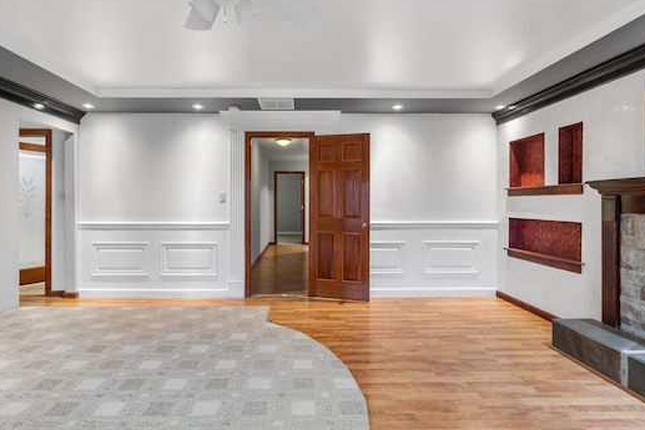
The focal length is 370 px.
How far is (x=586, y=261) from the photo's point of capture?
3611mm

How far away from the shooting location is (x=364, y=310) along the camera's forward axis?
170 inches

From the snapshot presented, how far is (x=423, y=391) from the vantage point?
2.44 metres

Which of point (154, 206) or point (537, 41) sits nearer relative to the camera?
point (537, 41)

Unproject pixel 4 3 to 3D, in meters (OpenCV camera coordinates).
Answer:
(-2.02, -1.34, 2.26)

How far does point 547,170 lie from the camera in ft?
13.8

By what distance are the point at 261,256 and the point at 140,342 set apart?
5.43 m

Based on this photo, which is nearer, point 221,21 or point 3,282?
point 221,21

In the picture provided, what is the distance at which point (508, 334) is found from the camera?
11.8ft

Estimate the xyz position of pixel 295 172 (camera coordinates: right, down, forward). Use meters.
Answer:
(-0.80, -1.19, 10.51)

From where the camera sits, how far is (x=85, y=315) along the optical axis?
11.3 ft

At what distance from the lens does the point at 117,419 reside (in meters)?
1.77

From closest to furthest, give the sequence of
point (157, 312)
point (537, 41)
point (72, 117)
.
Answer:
point (537, 41), point (157, 312), point (72, 117)

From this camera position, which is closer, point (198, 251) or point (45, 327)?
point (45, 327)

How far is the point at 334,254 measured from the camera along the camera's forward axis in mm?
4794

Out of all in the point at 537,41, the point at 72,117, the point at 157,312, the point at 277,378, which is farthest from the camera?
the point at 72,117

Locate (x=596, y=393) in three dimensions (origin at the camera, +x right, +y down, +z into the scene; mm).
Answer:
(1759, 1150, 2500)

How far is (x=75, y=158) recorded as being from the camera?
459 cm

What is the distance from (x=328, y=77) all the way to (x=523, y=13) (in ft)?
5.68

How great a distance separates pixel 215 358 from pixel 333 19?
2489 millimetres

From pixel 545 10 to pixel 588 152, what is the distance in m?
1.64

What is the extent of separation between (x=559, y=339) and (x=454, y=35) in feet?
8.49

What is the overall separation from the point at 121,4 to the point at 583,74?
380 cm
